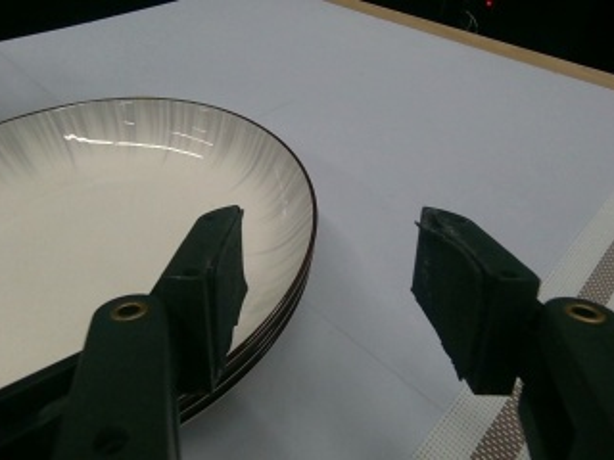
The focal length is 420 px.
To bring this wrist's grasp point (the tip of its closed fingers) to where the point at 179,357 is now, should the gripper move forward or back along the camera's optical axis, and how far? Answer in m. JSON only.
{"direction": "back", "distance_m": 0.038}

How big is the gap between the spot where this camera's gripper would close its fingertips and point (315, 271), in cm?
9.3

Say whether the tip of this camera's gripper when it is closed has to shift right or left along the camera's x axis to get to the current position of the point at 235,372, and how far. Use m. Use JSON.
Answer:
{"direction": "left", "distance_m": 0.027}

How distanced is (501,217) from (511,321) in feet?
0.59

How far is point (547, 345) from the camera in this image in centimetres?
6.7

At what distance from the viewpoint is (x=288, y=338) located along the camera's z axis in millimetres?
177

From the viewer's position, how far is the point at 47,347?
0.17 meters

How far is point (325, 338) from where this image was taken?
17.8cm

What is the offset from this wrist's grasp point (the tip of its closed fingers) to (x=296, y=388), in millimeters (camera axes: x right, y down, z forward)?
(-10, 53, 49)

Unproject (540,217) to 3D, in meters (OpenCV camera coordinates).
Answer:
(0.131, -0.007, 0.237)

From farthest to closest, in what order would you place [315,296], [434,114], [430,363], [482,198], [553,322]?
1. [434,114]
2. [482,198]
3. [315,296]
4. [430,363]
5. [553,322]

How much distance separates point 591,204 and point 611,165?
0.05 m

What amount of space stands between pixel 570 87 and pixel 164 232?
35.4 centimetres

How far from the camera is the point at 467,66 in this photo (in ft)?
1.26

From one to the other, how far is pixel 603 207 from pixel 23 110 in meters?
0.40

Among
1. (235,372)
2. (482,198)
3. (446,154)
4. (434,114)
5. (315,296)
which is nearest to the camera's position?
(235,372)

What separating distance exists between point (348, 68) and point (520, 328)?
0.34 meters

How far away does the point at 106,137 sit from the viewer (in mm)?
225

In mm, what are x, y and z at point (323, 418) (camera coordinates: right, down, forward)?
(6, 70, 154)

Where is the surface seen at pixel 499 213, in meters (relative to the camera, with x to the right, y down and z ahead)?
(0.110, -0.009, 0.239)

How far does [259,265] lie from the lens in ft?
0.61

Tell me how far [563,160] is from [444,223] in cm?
23.8

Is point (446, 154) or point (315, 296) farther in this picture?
point (446, 154)

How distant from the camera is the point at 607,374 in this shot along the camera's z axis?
56 millimetres

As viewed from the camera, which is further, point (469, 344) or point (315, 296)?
point (315, 296)

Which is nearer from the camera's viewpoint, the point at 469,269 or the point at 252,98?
the point at 469,269

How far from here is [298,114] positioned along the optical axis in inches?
12.40
